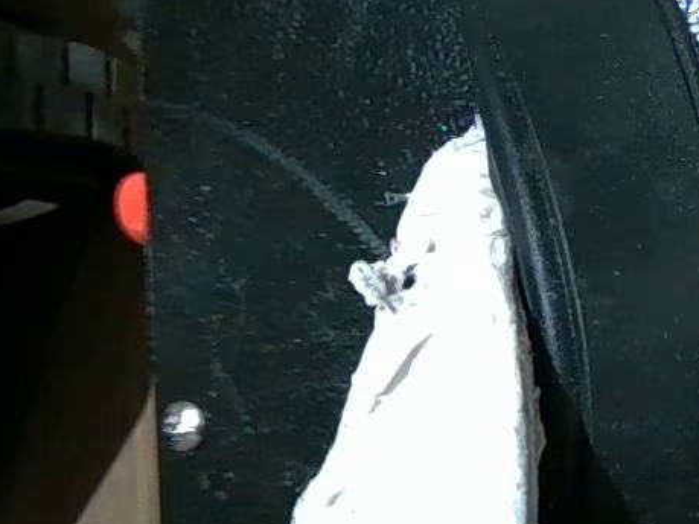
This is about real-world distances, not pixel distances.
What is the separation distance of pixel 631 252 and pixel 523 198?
0.045 ft

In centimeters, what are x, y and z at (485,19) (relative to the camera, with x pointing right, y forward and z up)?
(1.7, 12.3, 3.1)

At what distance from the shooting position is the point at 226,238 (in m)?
0.160

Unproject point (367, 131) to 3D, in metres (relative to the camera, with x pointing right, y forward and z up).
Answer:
(0.003, 0.152, 0.020)

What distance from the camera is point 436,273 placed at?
3.77 inches

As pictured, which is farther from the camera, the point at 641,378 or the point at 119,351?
the point at 119,351

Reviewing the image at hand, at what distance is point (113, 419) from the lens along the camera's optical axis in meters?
0.571

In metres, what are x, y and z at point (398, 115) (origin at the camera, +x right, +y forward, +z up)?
(0.008, 0.150, 0.022)

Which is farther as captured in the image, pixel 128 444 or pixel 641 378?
pixel 128 444

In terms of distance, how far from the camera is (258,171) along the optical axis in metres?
0.160

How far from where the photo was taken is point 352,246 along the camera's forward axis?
150 millimetres

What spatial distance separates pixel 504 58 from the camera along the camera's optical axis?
0.393ft

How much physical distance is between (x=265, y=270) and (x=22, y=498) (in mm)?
489

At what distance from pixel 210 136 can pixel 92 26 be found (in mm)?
502

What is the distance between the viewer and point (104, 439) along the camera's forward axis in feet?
1.880

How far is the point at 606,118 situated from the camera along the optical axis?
0.365 ft

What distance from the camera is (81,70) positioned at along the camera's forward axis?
512mm
